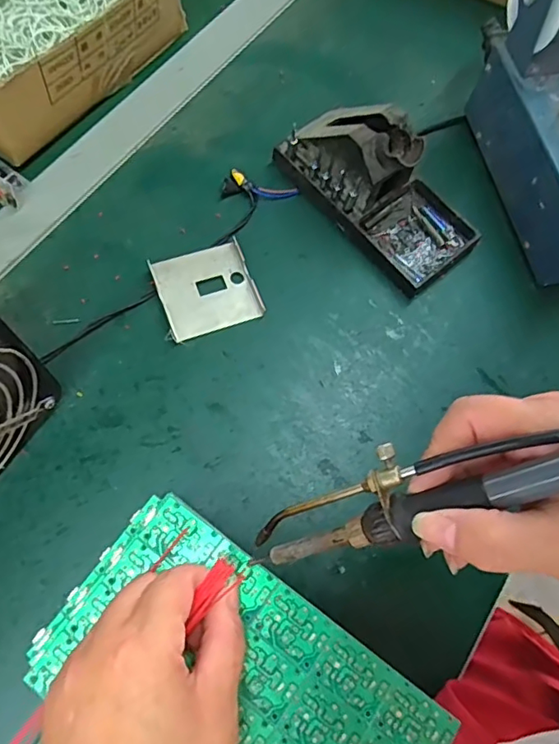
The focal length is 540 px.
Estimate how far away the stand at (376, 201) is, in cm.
40.9
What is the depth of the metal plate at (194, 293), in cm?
39.6
